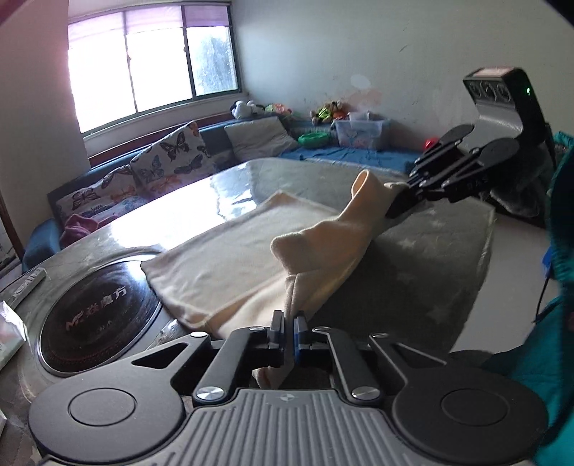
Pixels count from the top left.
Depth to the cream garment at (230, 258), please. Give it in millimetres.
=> 341 mm
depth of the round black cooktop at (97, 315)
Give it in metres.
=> 0.281 m
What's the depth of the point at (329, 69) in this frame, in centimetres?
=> 207.5 cm
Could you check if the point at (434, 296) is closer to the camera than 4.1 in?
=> No
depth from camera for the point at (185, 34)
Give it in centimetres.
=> 212.3 cm
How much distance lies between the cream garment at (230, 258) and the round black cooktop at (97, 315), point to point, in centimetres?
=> 20.4 cm
